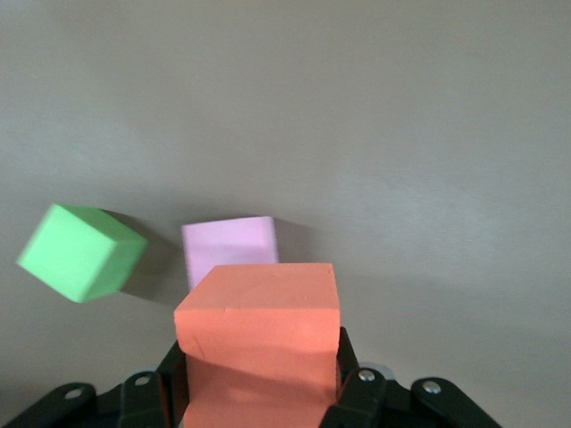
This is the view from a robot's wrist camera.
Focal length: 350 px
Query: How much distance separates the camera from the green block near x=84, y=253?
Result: From the lens, the green block near x=84, y=253 is about 27.4 centimetres away.
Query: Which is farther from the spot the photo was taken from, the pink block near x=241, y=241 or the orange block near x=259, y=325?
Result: Of the pink block near x=241, y=241 and the orange block near x=259, y=325, the one farther from the camera is the pink block.
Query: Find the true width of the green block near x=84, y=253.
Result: A grasp on the green block near x=84, y=253 requires a jaw opening of about 8.6 centimetres.
